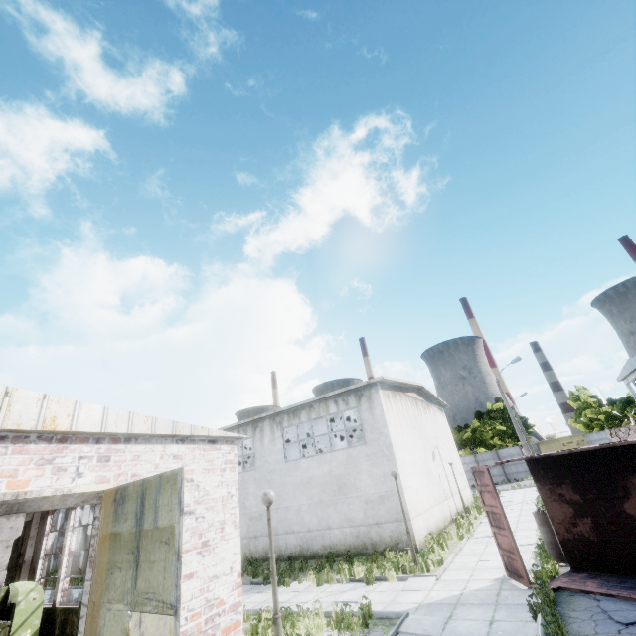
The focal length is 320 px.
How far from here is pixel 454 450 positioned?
28109mm

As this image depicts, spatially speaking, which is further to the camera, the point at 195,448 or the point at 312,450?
the point at 312,450

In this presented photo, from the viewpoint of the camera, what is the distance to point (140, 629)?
4.82 meters

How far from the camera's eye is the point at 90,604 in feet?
17.7

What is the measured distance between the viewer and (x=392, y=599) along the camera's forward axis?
967 centimetres

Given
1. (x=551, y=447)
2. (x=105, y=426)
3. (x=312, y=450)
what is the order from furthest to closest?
1. (x=551, y=447)
2. (x=312, y=450)
3. (x=105, y=426)

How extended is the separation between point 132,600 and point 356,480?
13741 millimetres

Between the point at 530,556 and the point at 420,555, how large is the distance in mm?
3820

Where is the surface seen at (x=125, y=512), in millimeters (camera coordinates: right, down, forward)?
(-3354, 3389, 5547)

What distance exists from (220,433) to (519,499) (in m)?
26.4

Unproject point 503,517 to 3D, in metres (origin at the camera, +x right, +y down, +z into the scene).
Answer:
(5.37, 5.78, 9.22)

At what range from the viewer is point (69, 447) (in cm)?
605

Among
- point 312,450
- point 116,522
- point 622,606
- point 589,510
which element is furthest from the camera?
point 312,450

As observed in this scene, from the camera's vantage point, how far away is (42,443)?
5.74 metres

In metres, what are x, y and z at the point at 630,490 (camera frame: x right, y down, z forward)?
(8.05, 4.44, 8.19)

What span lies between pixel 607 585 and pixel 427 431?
50.6 feet

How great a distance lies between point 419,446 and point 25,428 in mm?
19729

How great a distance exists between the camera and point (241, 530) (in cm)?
1966

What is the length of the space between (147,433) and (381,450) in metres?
12.7

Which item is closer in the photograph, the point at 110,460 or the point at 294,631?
the point at 110,460

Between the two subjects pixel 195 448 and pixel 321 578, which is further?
pixel 321 578

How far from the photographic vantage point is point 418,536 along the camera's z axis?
1497 cm

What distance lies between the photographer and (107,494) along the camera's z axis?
6105 millimetres
